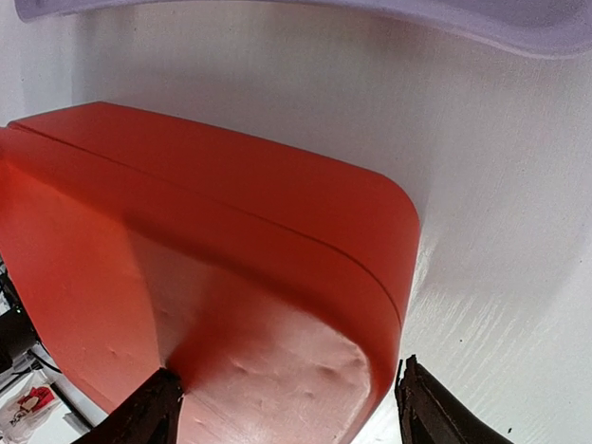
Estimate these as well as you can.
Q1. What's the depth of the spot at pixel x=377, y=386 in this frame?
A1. 6.1 centimeters

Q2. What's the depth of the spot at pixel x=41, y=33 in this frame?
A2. 14.3 centimeters

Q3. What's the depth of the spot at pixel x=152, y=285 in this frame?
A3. 7.3 centimeters

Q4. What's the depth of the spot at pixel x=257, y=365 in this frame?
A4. 7.1 centimeters

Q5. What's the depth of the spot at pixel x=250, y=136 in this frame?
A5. 11.6 centimeters

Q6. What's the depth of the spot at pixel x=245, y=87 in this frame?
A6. 10.9 centimeters

